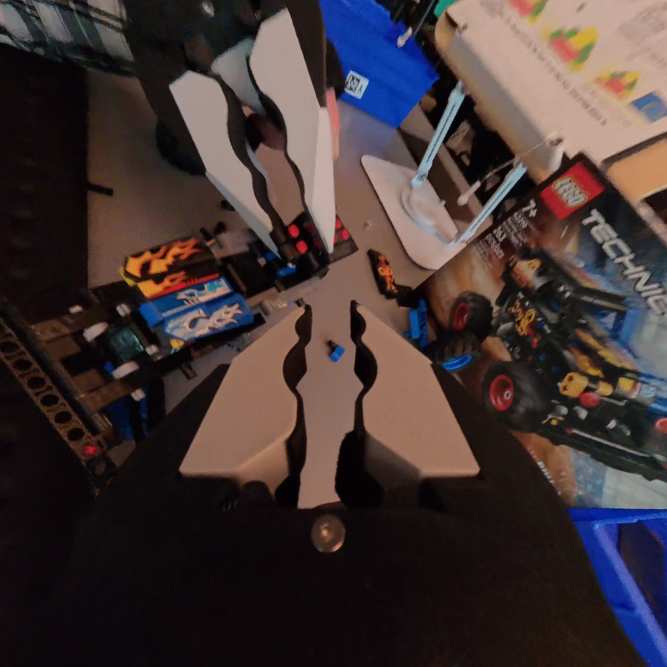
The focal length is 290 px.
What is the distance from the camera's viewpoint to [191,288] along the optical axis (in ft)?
0.374

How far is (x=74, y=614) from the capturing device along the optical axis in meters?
0.043

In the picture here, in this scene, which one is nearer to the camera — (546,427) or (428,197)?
(546,427)

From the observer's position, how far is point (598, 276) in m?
0.221

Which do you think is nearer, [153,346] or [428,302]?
[153,346]

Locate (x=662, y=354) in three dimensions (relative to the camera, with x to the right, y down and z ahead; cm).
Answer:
(22.9, 1.4, 20.2)

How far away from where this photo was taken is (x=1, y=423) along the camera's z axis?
0.413 feet

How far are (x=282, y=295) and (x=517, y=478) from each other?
0.425 feet

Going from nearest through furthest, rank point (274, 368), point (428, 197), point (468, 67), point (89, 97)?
point (274, 368) → point (89, 97) → point (468, 67) → point (428, 197)

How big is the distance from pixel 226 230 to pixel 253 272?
0.141 m

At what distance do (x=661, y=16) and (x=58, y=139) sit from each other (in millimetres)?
563

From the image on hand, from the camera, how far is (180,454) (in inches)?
2.58

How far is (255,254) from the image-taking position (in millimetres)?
156

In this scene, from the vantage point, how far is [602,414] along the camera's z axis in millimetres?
233

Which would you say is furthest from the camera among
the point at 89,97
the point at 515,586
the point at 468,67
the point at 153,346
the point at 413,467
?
the point at 468,67

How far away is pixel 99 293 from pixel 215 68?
0.130 metres

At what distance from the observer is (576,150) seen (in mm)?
279

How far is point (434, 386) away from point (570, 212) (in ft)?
0.787

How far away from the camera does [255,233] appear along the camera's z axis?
0.512 ft

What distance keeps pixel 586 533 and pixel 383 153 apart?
577 millimetres

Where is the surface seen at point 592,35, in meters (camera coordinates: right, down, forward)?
(0.272, -0.313, 0.303)

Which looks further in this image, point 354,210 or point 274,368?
point 354,210

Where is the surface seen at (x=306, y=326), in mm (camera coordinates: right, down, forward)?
(-12, -3, 122)
